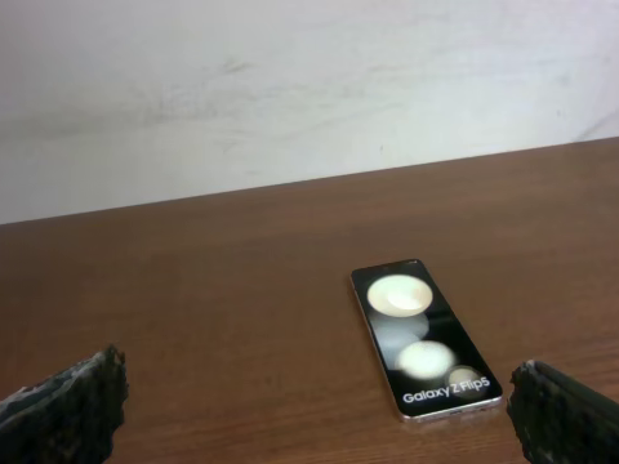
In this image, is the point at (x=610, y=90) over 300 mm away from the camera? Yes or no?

yes

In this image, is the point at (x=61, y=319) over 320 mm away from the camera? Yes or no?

yes

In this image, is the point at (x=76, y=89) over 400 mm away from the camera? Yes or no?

yes

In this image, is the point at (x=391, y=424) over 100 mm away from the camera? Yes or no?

yes

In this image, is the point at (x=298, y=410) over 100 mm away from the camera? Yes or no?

yes

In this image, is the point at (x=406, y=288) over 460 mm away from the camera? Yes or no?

no

